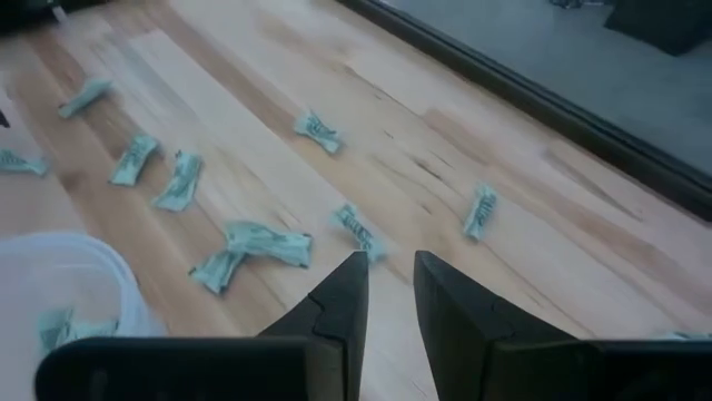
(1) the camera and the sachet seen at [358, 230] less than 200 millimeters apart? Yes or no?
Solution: No.
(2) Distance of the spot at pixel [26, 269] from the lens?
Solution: 191 millimeters.
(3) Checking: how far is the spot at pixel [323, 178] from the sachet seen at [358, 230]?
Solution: 74 millimeters.
